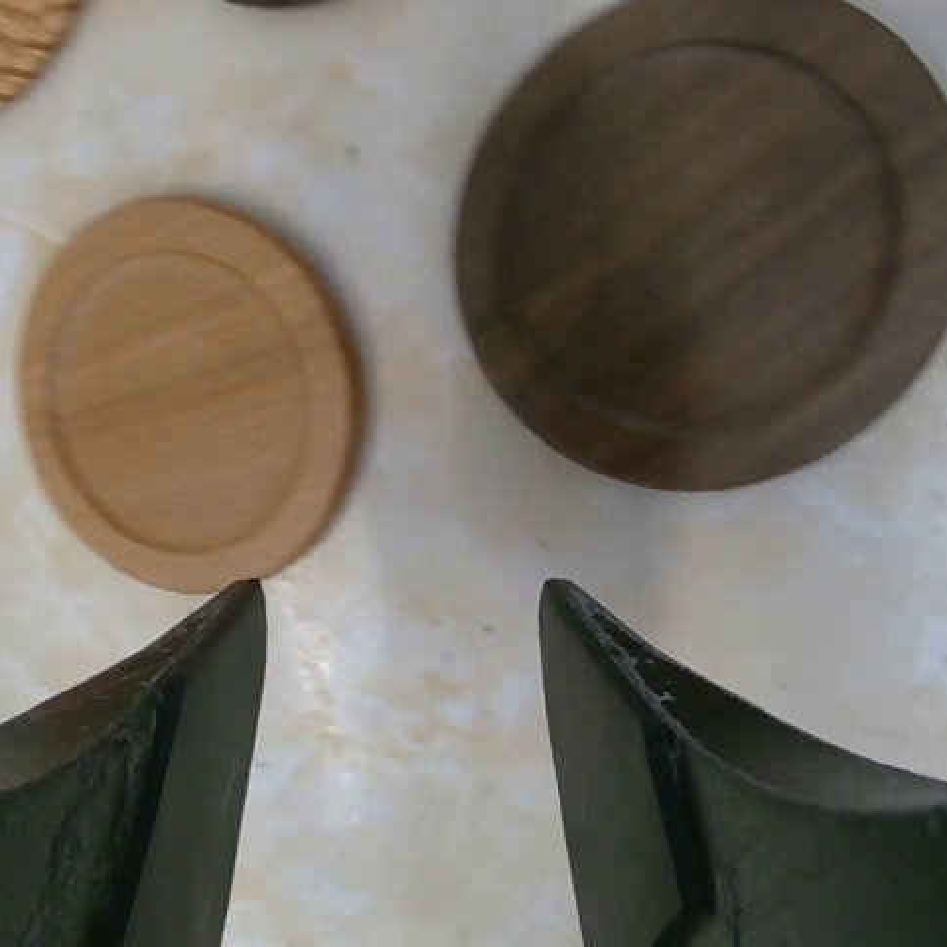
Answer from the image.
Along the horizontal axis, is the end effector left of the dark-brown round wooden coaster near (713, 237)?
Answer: Yes.
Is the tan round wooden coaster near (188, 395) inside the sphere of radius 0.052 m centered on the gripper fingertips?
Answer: No.
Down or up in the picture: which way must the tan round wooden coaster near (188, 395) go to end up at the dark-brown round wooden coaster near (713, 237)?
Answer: Up.
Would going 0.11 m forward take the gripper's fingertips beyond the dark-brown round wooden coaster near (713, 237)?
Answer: Yes.
